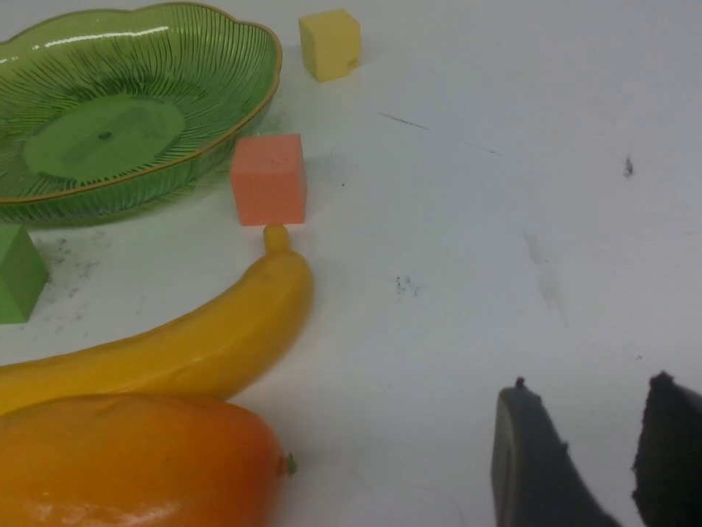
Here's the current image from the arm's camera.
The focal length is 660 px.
Q: farther from camera: the surface at x=214, y=280 than the banana at x=142, y=359?
A: Yes
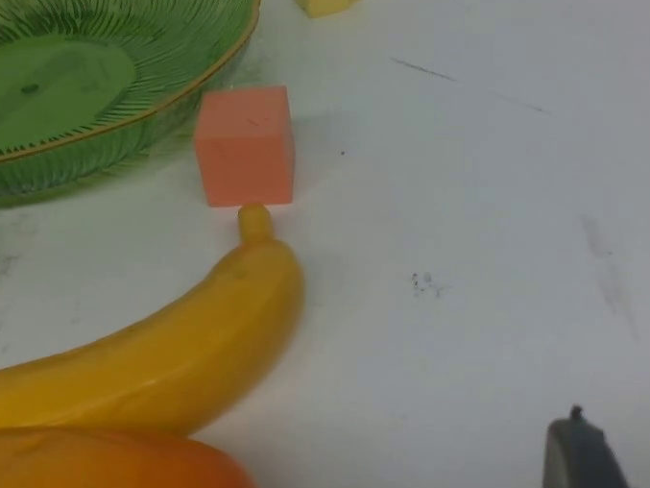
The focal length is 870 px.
Q: farther from camera: the surface at x=594, y=92 than the banana at x=80, y=380?
A: Yes
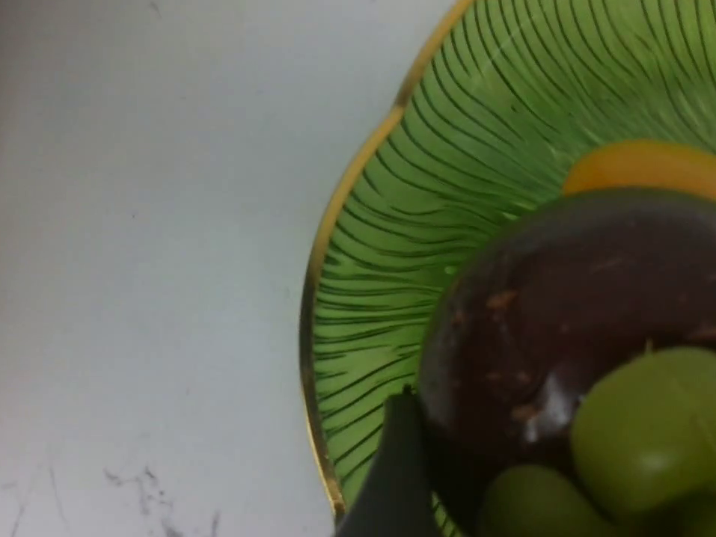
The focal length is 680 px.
Q: farther from camera: the surface at x=416, y=184 than the surface at x=215, y=98?
A: No
